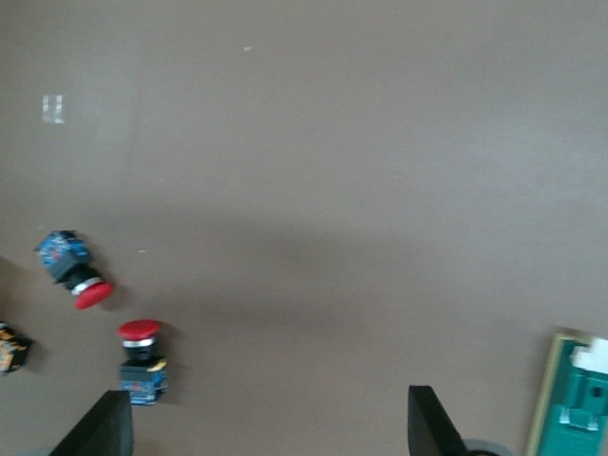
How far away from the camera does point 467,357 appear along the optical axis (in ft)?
1.383

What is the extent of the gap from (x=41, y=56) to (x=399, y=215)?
1.326ft

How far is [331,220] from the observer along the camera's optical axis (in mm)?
437

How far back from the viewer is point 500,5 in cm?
39.7

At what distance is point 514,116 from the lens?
1.316ft

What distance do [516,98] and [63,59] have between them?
17.52 inches

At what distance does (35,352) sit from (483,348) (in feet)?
1.518

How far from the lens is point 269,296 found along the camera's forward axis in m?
0.453

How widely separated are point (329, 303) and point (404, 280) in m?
0.073

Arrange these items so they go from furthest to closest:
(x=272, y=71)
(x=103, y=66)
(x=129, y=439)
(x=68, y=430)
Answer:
(x=68, y=430)
(x=103, y=66)
(x=272, y=71)
(x=129, y=439)

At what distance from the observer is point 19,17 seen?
0.485 m

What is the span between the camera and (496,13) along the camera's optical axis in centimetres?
39.8

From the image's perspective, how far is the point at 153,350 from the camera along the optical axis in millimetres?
477

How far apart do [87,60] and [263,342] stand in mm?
337

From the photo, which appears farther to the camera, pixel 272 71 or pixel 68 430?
pixel 68 430

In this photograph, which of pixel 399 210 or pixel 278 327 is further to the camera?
pixel 278 327

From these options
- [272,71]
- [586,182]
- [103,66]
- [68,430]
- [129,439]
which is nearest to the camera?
[129,439]

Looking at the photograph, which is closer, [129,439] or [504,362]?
[129,439]

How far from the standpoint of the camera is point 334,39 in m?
0.426

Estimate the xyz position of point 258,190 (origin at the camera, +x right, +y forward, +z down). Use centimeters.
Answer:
(-4.3, 44.8, -3.6)

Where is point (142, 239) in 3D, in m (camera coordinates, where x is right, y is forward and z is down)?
(-0.164, 0.474, 0.012)

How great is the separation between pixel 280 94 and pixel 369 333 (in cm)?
23.9

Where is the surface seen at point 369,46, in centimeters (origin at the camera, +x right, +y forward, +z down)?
(6.0, 42.0, -16.5)
